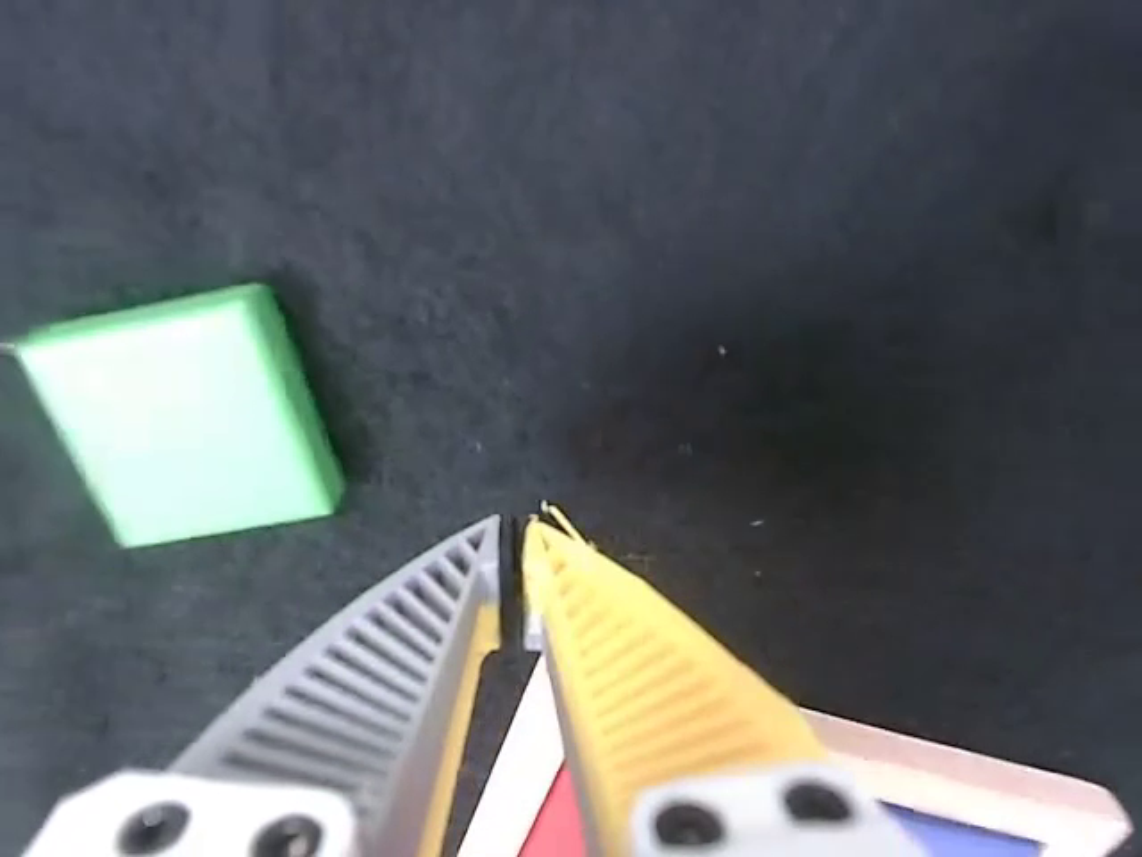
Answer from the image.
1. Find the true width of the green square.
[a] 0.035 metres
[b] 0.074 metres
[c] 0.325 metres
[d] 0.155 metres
[a] 0.035 metres
